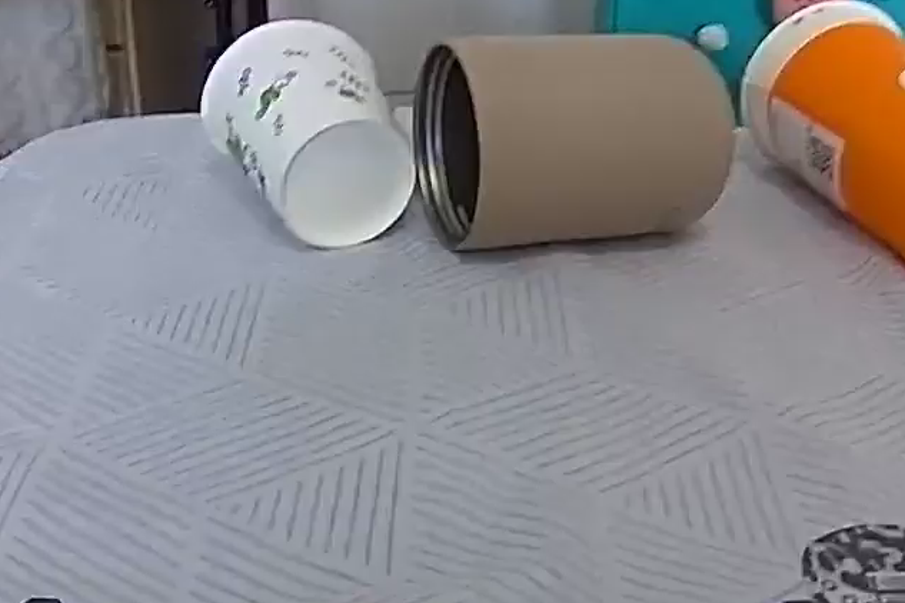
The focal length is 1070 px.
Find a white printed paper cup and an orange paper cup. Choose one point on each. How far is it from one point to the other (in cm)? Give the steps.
White printed paper cup: pixel (290, 100), depth ≈ 37.1 cm
Orange paper cup: pixel (845, 107), depth ≈ 38.4 cm
Gap across the image ≈ 21.3 cm
Depth gap = 38.4 - 37.1 = 1.3 cm
Straight-line distance = sqrt(gap across the image^2 + depth gap^2) = sqrt(21.3^2 + 1.3^2) = 21.3 cm
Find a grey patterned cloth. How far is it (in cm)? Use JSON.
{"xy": [425, 552], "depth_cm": 24.8}
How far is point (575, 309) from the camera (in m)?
0.347
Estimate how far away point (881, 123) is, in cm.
36.9
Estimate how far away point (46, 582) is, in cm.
23.7
